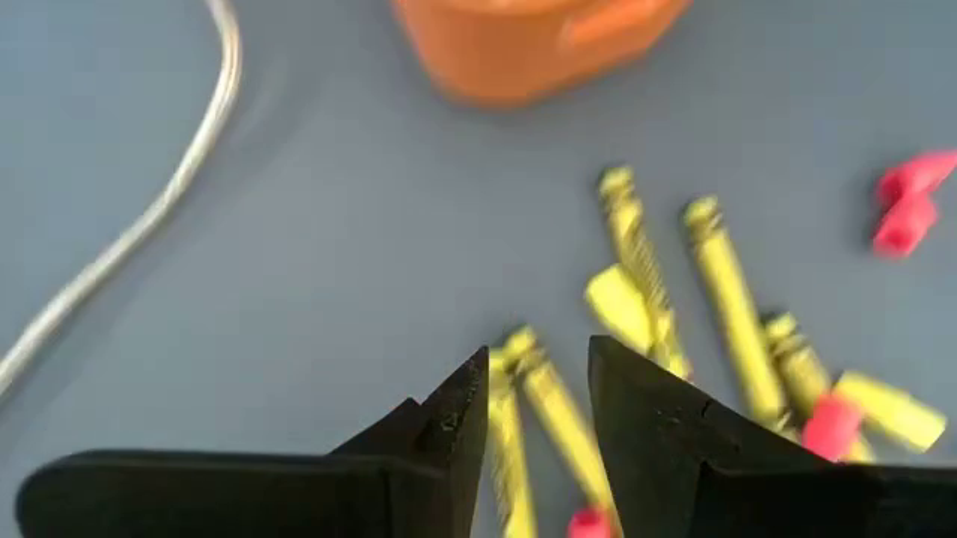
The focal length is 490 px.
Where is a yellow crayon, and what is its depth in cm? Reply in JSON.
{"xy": [719, 266], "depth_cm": 14.8}
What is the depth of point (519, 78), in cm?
13.9
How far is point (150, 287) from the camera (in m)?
0.145
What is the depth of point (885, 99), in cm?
16.9
